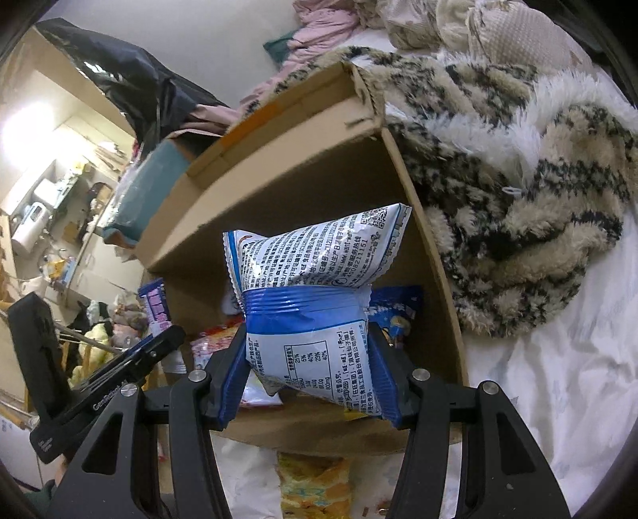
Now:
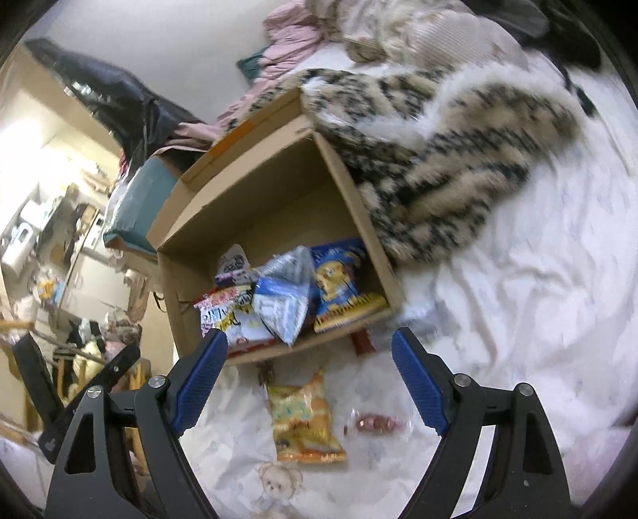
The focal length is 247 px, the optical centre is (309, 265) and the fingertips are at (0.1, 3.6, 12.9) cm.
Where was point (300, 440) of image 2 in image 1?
[312, 517]
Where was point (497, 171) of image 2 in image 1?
[601, 225]
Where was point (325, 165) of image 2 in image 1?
[399, 181]
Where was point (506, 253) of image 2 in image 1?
[587, 334]
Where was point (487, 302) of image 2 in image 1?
[558, 395]
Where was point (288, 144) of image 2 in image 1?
[338, 142]
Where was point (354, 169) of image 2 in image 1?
[419, 186]
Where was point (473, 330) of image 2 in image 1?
[533, 425]
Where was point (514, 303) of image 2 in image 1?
[584, 399]
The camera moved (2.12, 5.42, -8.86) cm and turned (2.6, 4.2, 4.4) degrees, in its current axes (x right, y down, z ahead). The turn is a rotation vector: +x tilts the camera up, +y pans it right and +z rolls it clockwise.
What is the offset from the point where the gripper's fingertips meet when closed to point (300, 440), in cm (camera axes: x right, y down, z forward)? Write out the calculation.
Same point in image 1: (312, 517)
Lens distortion: too large to triangulate
Depth ≈ 21.5 cm
Right of the camera ≈ -0.9 cm
Down from the camera ≈ 18.7 cm
Offset = (right, down, depth) − fingertips = (-0.9, 18.7, 21.5) − (0.1, 3.6, 12.9) = (-1.0, 15.1, 8.6) cm
Between the fingers? no
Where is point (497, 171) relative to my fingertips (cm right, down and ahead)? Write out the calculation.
Same point in image 1: (601, 225)
Lens distortion: too large to triangulate
Depth ≈ 18.5 cm
Right of the camera ≈ 19.5 cm
Down from the camera ≈ -9.8 cm
Offset = (right, down, depth) − fingertips = (19.5, -9.8, 18.5) − (0.1, 3.6, 12.9) = (19.4, -13.4, 5.6) cm
Between the fingers? no
